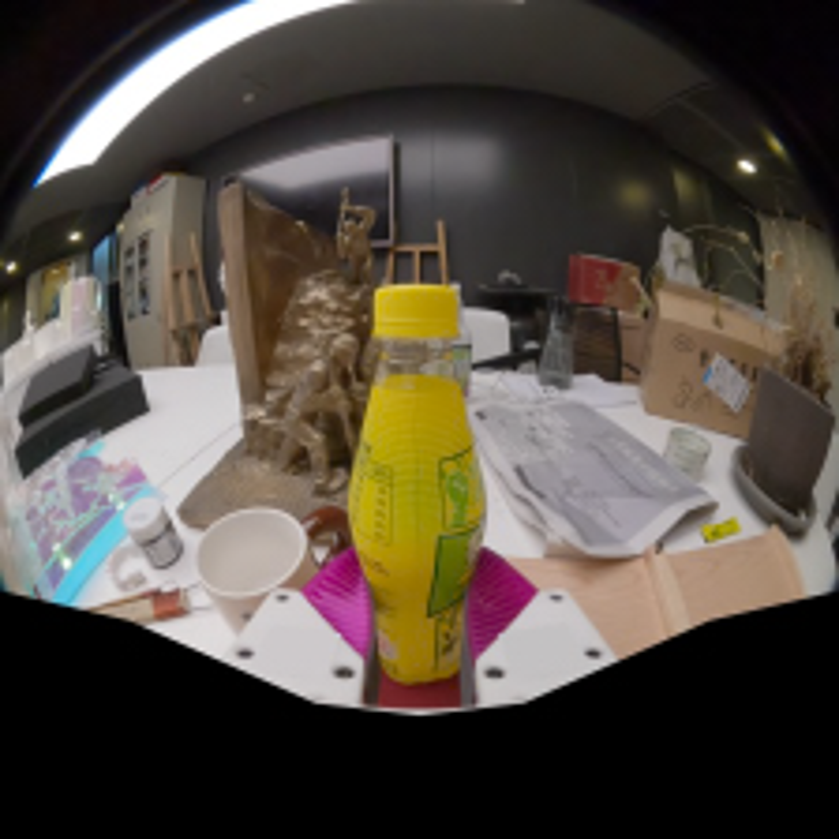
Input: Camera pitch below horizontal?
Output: 25°
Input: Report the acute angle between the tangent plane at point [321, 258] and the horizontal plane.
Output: 82°
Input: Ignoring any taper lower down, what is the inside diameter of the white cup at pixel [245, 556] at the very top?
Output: 77mm
